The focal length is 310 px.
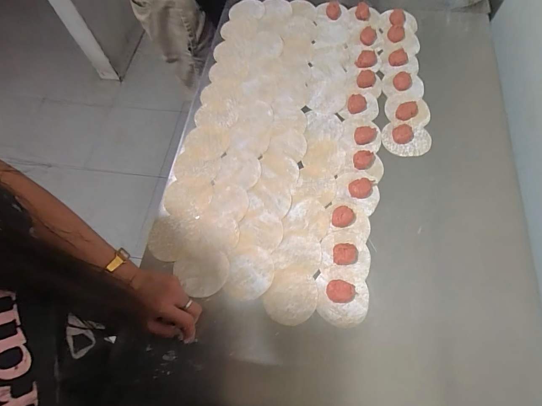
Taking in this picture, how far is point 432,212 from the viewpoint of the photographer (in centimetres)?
52.3

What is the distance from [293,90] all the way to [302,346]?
47.5 cm

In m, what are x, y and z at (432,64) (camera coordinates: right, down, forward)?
(0.337, -0.291, 0.654)

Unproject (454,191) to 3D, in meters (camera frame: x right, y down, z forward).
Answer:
(0.314, -0.020, 0.535)

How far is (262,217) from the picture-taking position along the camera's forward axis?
1.718 ft

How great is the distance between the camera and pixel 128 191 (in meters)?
1.50

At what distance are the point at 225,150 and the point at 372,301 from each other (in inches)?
14.15

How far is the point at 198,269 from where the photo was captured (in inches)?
19.47

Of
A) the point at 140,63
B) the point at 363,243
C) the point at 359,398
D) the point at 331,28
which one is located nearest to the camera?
the point at 359,398

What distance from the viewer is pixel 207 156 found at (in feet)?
1.92

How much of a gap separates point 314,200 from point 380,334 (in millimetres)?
225

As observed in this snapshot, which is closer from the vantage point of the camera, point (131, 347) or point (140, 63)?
point (131, 347)

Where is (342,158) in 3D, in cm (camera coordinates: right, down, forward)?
(12.9, -8.2, 56.9)

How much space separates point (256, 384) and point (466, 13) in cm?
86.6

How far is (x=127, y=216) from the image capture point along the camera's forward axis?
1486mm

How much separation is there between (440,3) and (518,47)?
0.20 m

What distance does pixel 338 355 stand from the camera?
1.437ft

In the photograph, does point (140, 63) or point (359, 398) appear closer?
point (359, 398)

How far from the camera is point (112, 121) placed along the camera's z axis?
1.79 meters

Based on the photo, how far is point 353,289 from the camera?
0.46m

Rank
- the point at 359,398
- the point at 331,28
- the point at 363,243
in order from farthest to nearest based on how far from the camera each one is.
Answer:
the point at 331,28 > the point at 363,243 > the point at 359,398

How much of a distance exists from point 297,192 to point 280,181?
36 millimetres
